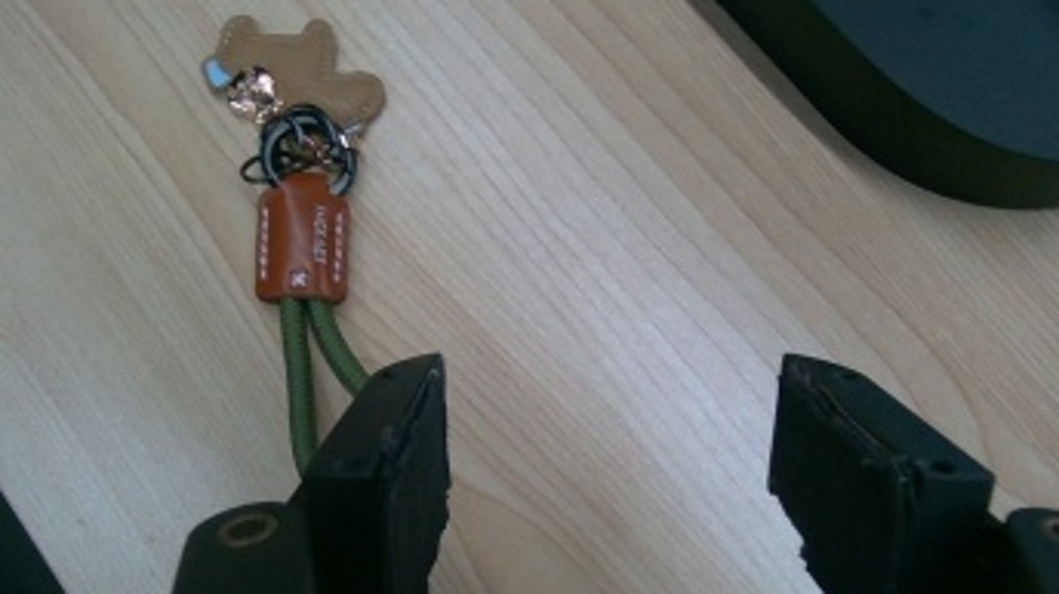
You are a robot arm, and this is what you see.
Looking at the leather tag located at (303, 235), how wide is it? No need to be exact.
~24 mm

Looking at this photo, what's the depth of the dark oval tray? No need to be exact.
~210 mm

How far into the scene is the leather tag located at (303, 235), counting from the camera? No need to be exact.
~190 mm

